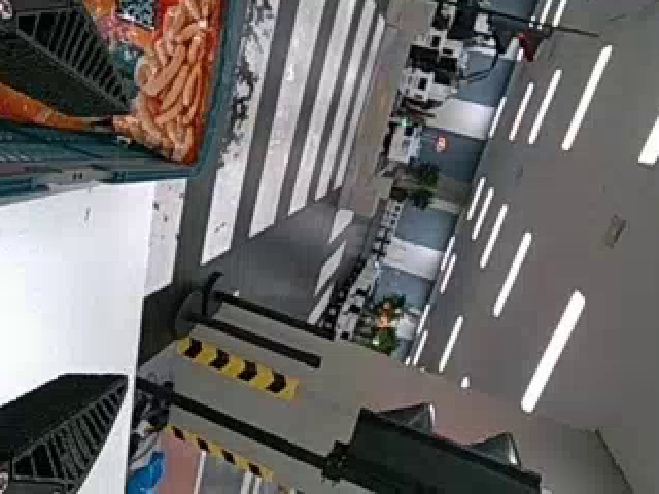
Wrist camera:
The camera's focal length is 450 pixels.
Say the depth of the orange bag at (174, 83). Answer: The depth is 0.38 meters.
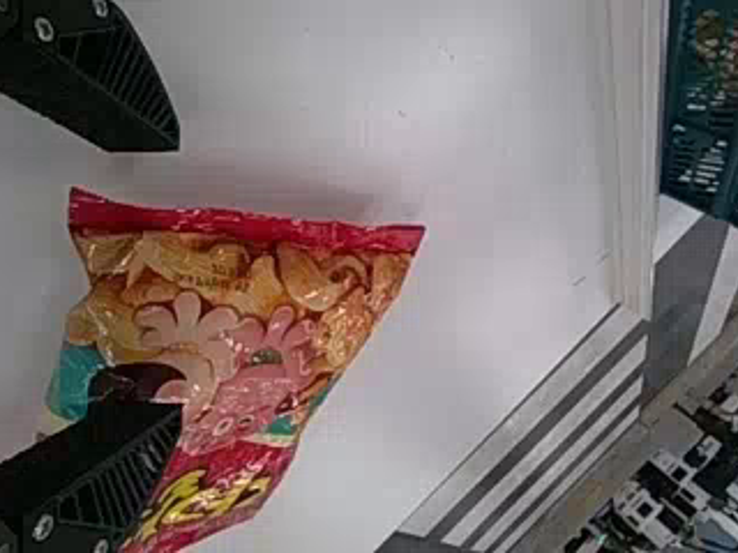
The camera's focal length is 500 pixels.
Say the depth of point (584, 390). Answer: The depth is 3.71 meters.
